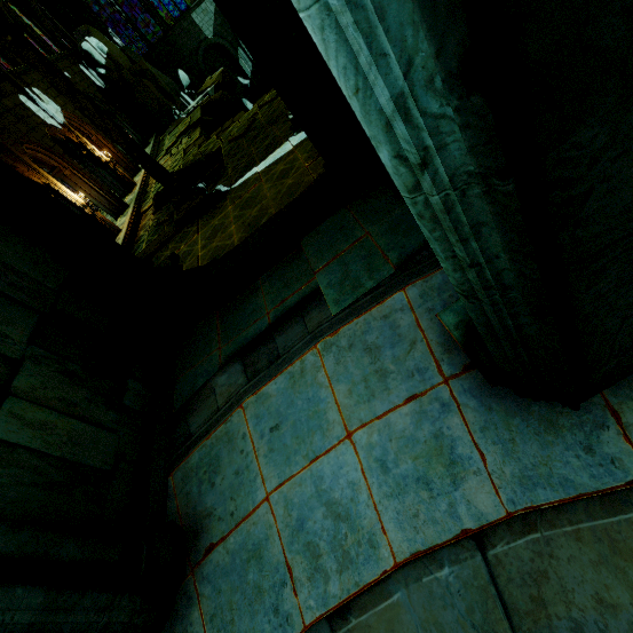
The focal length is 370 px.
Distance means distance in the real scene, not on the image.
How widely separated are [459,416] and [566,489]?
710 millimetres

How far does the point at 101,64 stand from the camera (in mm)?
27029

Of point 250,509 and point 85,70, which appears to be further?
point 85,70

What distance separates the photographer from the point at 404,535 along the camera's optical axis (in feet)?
7.75

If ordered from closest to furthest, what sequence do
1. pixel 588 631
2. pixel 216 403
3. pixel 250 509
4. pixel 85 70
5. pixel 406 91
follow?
pixel 406 91 → pixel 588 631 → pixel 250 509 → pixel 216 403 → pixel 85 70

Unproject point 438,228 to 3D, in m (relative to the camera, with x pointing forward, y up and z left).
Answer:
(1.32, 0.32, -0.45)

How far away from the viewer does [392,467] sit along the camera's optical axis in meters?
2.64

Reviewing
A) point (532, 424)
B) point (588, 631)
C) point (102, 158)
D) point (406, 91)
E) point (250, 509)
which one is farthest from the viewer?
point (102, 158)

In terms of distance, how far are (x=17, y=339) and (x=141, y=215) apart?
1638 cm

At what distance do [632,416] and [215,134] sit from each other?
68.2 ft

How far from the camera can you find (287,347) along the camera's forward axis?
4.01 metres

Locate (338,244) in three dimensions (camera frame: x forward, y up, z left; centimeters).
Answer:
(441, 88, -27)

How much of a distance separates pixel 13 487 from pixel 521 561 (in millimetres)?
3591

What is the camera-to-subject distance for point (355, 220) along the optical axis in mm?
4477

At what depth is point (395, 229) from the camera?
393 centimetres

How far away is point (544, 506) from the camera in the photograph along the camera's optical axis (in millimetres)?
2020

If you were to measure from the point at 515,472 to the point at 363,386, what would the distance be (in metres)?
1.30

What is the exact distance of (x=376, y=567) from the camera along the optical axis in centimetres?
237

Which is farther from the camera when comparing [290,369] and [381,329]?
[290,369]

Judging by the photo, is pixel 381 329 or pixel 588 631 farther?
pixel 381 329

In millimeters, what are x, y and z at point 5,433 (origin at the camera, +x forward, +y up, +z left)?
(3155, -955, 2557)

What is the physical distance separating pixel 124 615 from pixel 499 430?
9.85 ft

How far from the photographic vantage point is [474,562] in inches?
81.8
